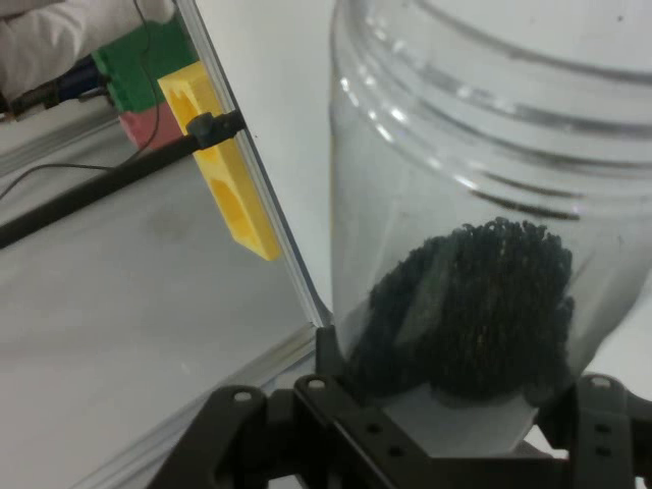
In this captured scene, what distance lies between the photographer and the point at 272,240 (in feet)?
3.009

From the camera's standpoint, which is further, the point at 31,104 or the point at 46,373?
the point at 31,104

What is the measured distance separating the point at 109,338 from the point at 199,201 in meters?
0.566

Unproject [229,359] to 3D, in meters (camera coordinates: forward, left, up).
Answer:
(1.073, 0.168, -0.200)

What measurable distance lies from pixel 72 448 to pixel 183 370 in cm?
21.0

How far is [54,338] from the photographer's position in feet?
4.315

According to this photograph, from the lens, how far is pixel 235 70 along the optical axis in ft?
2.031

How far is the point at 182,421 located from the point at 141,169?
1.348 ft

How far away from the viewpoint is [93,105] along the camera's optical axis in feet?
10.284

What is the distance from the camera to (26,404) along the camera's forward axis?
3.754 ft

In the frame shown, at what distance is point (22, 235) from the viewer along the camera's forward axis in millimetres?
633

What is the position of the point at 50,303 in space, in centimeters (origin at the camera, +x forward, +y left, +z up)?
(145.6, 64.6, -13.8)

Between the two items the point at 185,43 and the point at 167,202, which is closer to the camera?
the point at 167,202

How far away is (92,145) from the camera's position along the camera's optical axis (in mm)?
2651

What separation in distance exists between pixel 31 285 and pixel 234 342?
0.739 metres

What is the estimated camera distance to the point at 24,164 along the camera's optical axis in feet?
8.794

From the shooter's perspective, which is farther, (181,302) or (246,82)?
(181,302)
